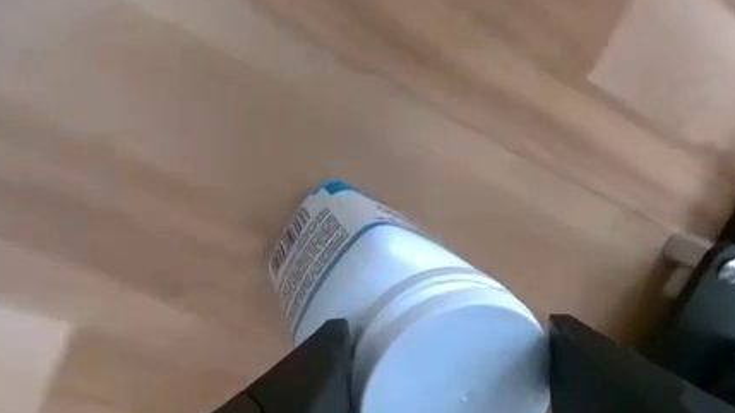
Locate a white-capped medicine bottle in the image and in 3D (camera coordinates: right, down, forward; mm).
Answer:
(415, 340), at (8, 23, 94)

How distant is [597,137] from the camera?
7.37 inches

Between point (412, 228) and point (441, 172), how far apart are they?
0.049 m

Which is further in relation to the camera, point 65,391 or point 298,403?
point 65,391

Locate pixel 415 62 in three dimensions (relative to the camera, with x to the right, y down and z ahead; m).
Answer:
(0.014, -0.041, 0.163)

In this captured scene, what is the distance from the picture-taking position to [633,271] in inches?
8.16

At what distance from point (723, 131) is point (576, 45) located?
74 mm

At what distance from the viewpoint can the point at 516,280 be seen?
7.62 inches

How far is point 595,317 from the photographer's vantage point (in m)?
0.208

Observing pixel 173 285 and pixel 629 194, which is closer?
pixel 173 285

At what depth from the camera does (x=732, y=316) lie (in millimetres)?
194

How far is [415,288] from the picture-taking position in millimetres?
101

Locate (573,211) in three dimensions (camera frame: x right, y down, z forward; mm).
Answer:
(73, 2, 192)

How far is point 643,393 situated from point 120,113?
13.4cm

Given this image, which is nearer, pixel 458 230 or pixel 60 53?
pixel 60 53

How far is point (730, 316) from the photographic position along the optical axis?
0.193m

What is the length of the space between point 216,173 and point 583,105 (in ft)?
0.388

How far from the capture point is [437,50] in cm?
16.3
